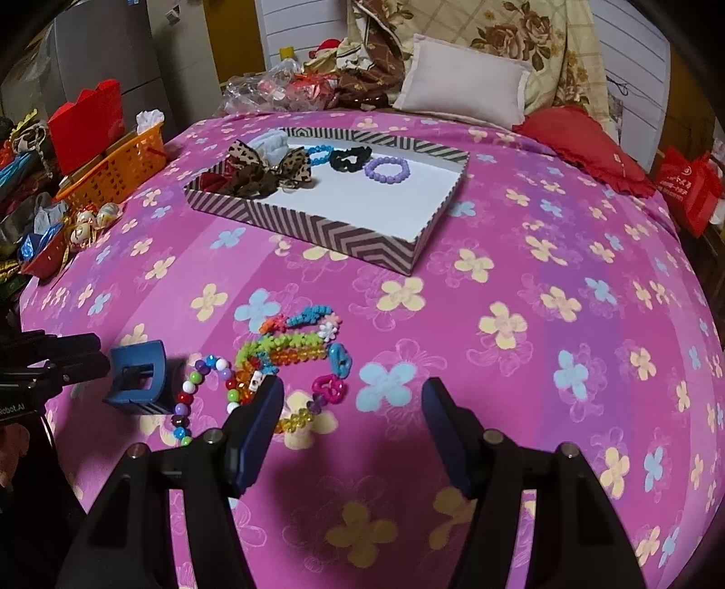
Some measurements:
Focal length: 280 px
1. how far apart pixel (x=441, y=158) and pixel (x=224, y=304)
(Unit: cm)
Estimated: 32.9 centimeters.
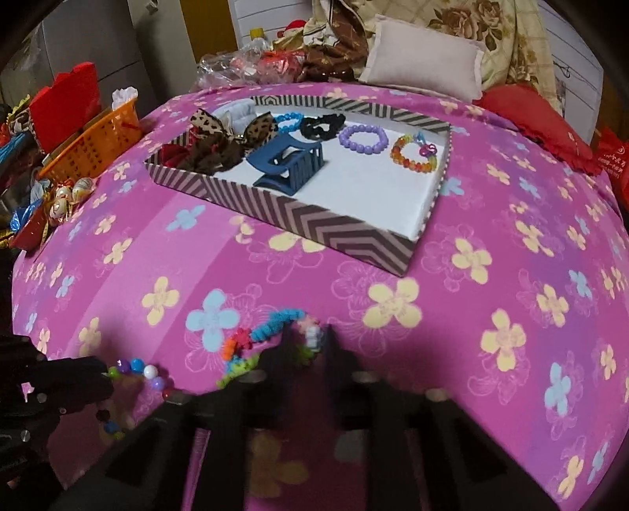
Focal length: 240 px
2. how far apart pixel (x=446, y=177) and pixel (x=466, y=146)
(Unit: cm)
Estimated: 12.2 centimeters.
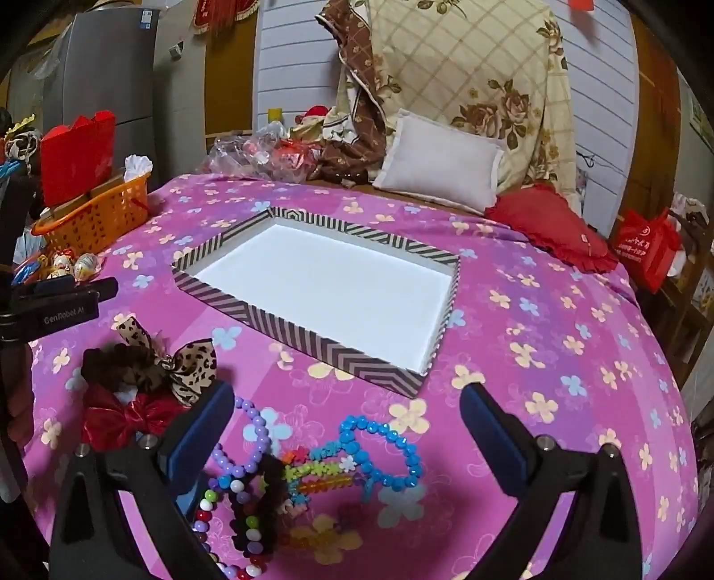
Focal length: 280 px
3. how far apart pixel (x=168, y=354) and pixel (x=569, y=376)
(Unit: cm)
Estimated: 46.1 centimeters.
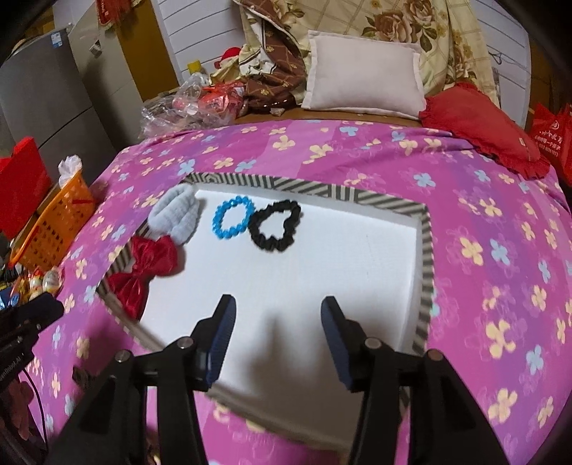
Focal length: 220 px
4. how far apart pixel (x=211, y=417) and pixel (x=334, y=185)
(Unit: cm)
Estimated: 25.5 centimeters.
